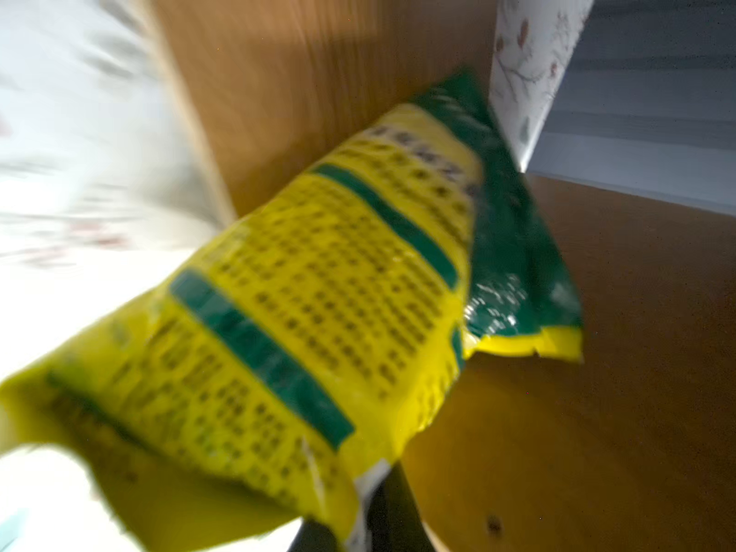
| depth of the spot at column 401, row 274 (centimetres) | 7.6 |
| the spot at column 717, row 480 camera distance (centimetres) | 10.7 |
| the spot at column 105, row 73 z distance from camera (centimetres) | 7.7 |
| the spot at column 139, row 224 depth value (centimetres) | 9.4 |
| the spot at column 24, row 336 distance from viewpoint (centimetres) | 8.5 |
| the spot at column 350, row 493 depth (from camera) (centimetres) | 6.2 |
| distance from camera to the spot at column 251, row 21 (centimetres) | 7.8 |
